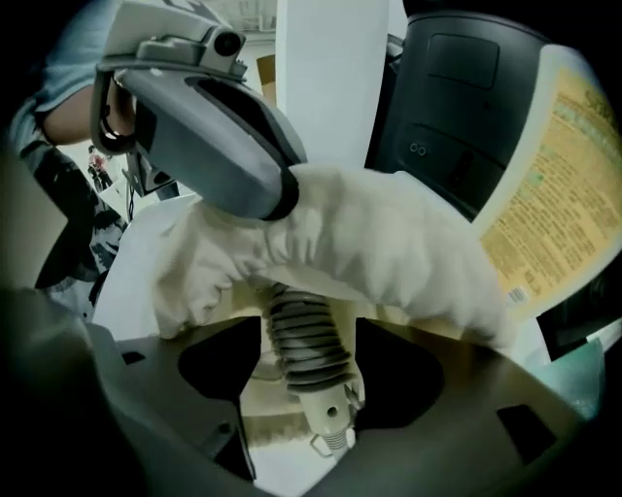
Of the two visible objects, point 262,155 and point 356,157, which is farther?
point 356,157

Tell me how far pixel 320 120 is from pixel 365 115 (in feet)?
0.423

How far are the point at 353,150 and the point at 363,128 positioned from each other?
0.070 meters

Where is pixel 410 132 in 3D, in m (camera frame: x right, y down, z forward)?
(0.257, -0.292, 0.277)

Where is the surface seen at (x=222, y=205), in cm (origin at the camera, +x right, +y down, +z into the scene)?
(-3.7, -1.7, 5.5)

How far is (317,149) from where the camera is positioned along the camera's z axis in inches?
13.64

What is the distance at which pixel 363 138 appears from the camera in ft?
1.139

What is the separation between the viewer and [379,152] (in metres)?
0.395

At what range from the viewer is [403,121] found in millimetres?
279

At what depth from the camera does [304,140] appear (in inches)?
12.65

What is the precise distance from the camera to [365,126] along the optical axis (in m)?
0.322

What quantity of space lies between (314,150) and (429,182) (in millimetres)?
305

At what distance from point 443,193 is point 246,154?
415 millimetres

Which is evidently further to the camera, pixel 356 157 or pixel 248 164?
pixel 356 157

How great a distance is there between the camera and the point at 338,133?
12.81 inches

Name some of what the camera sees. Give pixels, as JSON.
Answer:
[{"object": "grey ribbed-necked hair dryer", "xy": [296, 330]}, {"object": "cream cloth bag", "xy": [389, 243]}]

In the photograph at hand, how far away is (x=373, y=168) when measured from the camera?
442 millimetres
